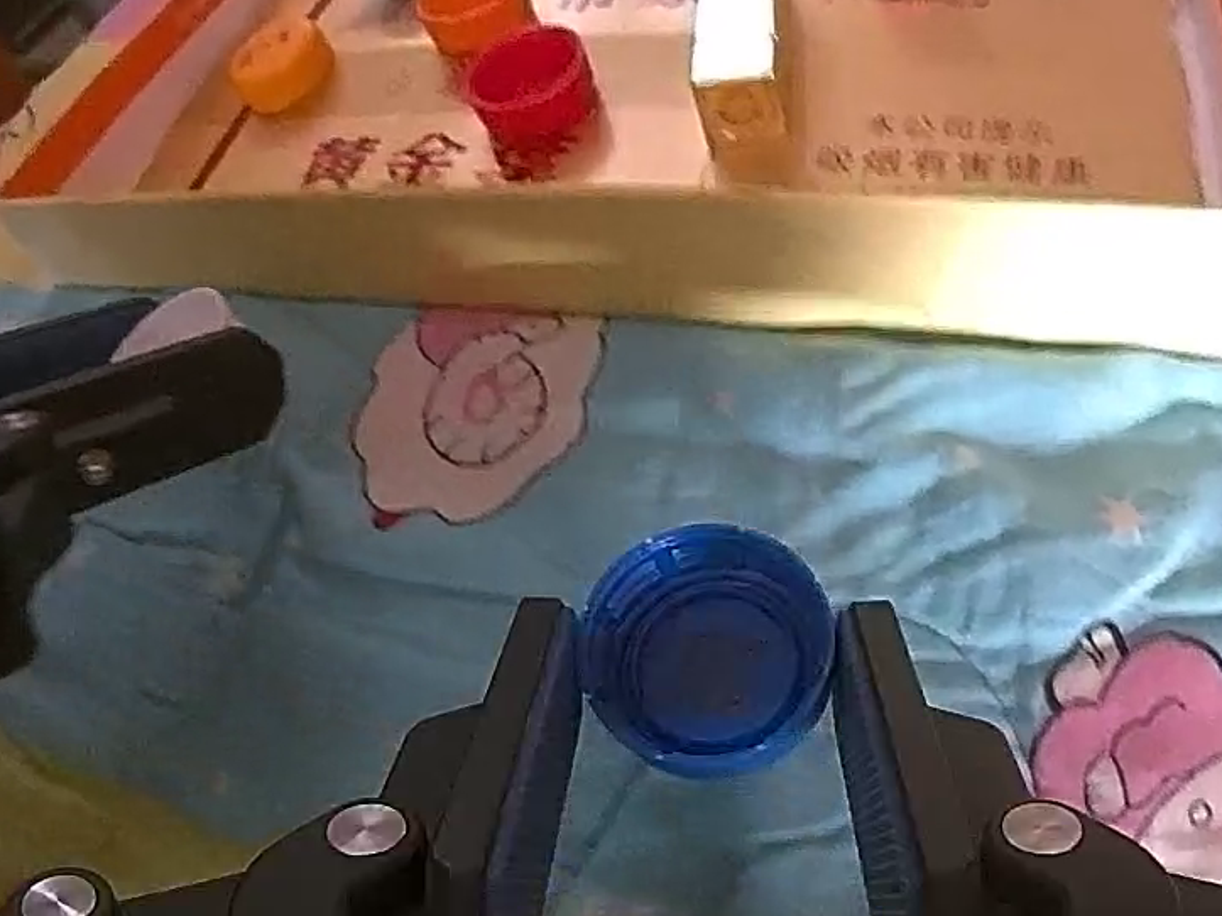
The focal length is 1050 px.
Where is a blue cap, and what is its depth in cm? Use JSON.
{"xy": [710, 658], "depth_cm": 12.4}
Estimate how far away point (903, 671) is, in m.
0.101
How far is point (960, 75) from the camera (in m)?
0.225
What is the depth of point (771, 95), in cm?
21.2
